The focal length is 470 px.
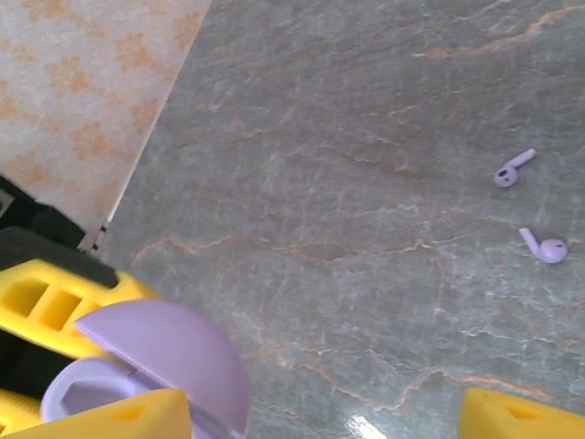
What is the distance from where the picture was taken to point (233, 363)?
4.52 inches

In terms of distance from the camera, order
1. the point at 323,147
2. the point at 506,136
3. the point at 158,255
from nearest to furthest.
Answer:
the point at 506,136
the point at 323,147
the point at 158,255

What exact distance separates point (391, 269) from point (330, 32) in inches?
10.32

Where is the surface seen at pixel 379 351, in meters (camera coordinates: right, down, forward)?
(0.067, 0.100, 0.355)

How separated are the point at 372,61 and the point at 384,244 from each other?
17.7 centimetres

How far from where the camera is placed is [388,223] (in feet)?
1.247

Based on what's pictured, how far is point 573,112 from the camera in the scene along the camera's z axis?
30.7cm

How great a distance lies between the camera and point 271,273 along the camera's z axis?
449mm

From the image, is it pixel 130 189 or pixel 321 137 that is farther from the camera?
pixel 130 189

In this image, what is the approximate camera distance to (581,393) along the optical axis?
263 millimetres

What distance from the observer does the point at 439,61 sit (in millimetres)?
389

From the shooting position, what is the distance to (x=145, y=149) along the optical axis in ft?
2.175

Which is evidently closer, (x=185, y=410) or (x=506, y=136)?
(x=185, y=410)

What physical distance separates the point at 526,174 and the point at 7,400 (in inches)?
12.38

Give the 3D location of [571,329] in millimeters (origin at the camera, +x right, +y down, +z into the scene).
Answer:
(170, 67, 275)

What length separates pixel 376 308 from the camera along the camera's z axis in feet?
1.201

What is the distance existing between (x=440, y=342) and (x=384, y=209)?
116mm
